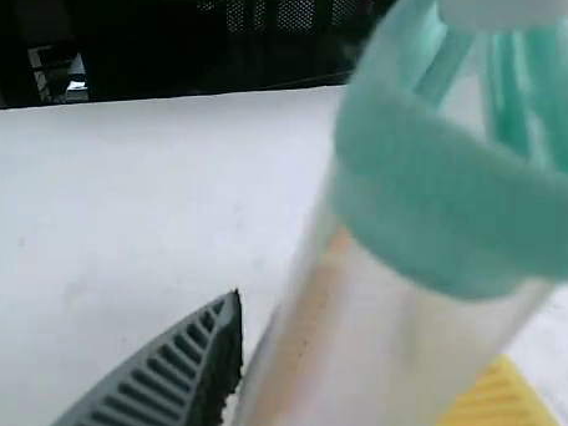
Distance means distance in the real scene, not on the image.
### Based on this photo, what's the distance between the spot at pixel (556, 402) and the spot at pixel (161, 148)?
297 mm

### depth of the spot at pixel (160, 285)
316 mm

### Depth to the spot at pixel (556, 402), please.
272 mm

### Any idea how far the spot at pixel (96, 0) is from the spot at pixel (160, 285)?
364 mm

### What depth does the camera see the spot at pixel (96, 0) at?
552 mm

